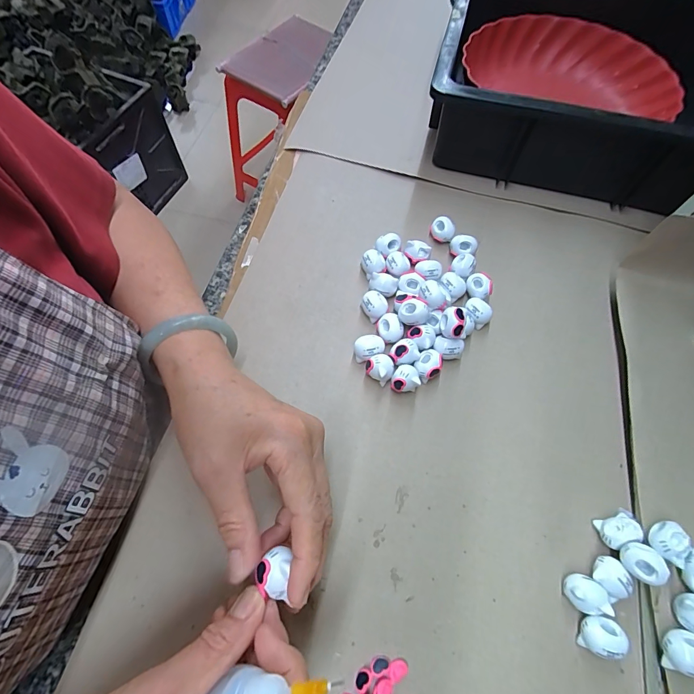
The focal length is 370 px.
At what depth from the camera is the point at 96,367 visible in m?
0.206

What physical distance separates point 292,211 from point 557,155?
0.914 feet

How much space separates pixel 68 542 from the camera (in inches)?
7.59

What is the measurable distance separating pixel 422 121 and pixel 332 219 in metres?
1.034

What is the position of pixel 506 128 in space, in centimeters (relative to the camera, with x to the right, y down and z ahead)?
(15.6, -21.3, 36.3)

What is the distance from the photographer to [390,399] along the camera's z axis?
1.016ft

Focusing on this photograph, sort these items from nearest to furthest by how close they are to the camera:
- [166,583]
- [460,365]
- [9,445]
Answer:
1. [9,445]
2. [166,583]
3. [460,365]

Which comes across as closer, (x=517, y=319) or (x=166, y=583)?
(x=166, y=583)

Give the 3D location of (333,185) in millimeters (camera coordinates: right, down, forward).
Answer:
(-15, -179, 414)

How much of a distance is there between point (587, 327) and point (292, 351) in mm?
277

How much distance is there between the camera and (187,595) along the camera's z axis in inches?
9.59

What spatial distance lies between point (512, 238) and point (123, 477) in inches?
16.03

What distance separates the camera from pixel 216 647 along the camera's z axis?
16.8 cm

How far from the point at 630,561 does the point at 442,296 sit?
0.739 feet

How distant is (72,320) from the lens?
0.644 ft

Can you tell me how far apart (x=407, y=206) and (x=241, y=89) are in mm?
935

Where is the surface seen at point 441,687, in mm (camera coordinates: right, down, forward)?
(59, 212, 231)

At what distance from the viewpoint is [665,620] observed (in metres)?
0.237

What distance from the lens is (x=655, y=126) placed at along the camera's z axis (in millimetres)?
335

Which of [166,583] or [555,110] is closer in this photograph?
[166,583]

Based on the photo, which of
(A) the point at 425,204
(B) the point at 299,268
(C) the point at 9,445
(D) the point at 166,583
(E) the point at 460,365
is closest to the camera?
(C) the point at 9,445

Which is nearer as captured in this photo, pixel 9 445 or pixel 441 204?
pixel 9 445

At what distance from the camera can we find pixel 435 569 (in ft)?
0.843
